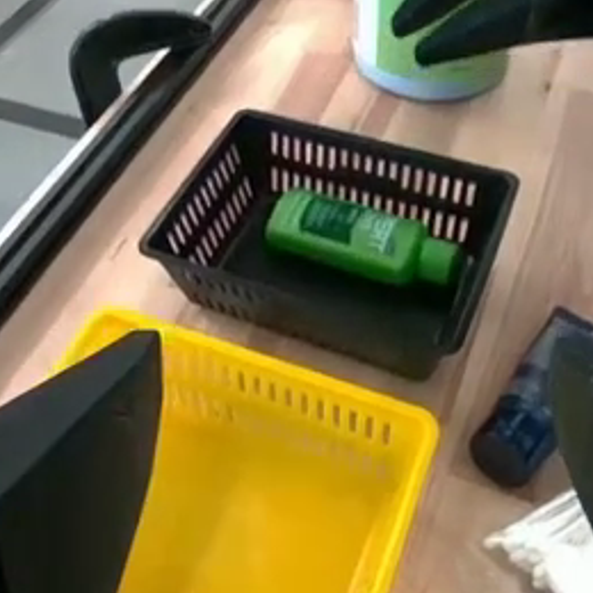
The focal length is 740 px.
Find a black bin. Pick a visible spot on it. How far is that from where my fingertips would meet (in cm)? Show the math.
Where the fingertips would meet: pixel (358, 382), depth ≈ 11.0 cm
Black bin: pixel (220, 213), depth ≈ 39.9 cm
Ahead = object depth − fingertip depth = 39.9 − 11.0 = 28.9 cm
Right of the fingertips ≈ -4.8 cm
Down from the fingertips ≈ -4.0 cm
Total distance = √(ahead² + right² + down²) = √(28.9² + (-4.8)² + (-4.0)²) = 29.6 cm
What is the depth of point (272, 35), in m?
0.550
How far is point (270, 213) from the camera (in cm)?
42.6
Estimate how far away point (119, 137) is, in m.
0.460
